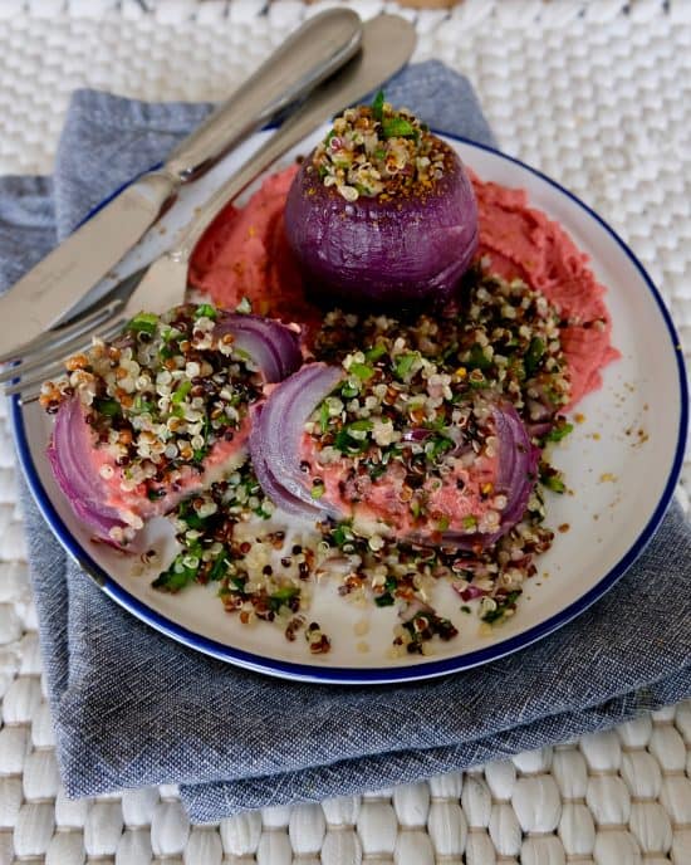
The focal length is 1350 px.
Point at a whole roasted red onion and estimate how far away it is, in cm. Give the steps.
Location: (383, 238)
Endpoints: (288, 240), (476, 235)
Apparent size = sqrt((476 - 288)**2 + (240 - 235)**2) = 188 px
Physical size ~ 6.4 cm
Depth = focal length * physical size / apparent size = 1350 * 6.4 / 188 = 46.0 cm
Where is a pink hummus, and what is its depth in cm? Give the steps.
Location: (503, 238)
Endpoints: (201, 245), (601, 291)
Apparent size = sqrt((601 - 201)**2 + (291 - 245)**2) = 403 px
Physical size ~ 14.4 cm
Depth = focal length * physical size / apparent size = 1350 * 14.4 / 403 = 48.2 cm
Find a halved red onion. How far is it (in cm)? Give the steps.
Location: (81, 434)
Endpoints: (65, 497), (294, 331)
Apparent size = sqrt((294 - 65)**2 + (497 - 331)**2) = 283 px
Physical size ~ 8.5 cm
Depth = focal length * physical size / apparent size = 1350 * 8.5 / 283 = 40.5 cm
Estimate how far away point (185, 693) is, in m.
0.391
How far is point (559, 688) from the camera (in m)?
0.389
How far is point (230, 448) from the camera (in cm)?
41.9
